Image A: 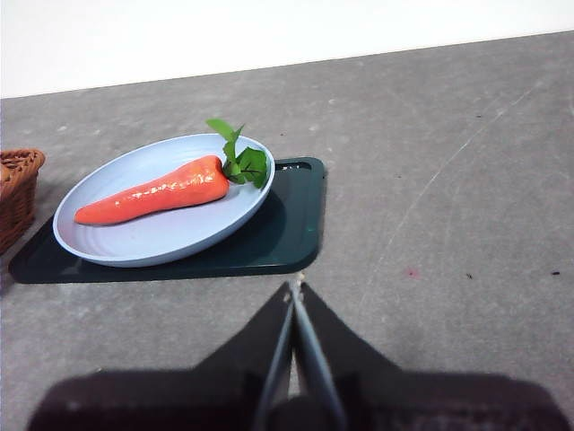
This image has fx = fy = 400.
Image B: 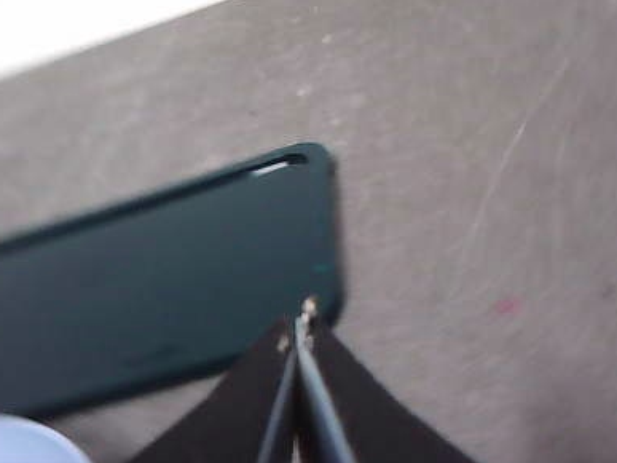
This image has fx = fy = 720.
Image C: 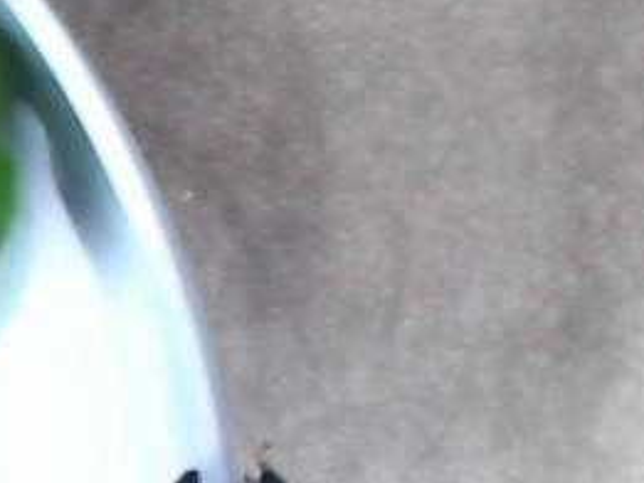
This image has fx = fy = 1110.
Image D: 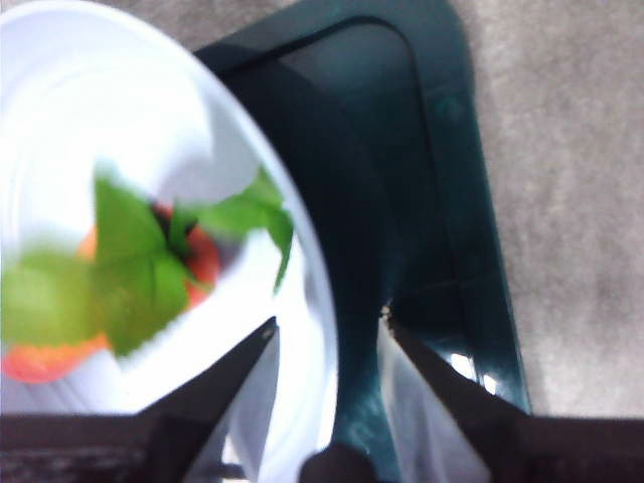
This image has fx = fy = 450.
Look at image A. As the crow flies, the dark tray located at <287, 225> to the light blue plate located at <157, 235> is 4.4 inches.
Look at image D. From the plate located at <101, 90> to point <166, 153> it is 1.2 inches.
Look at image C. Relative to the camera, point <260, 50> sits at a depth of 10.3 inches.
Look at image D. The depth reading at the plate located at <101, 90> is 6.2 inches.
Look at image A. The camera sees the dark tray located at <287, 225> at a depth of 13.3 inches.
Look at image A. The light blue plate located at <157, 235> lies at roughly 13.7 inches from the camera.
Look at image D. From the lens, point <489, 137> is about 4.7 inches away.
